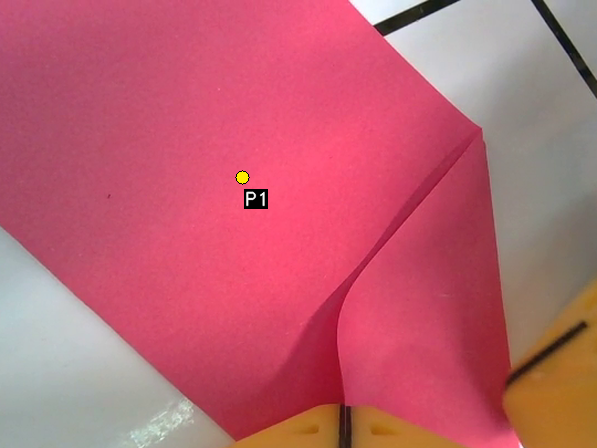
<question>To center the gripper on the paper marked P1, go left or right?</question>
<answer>left</answer>
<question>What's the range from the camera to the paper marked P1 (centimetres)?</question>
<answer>approx. 10 centimetres</answer>
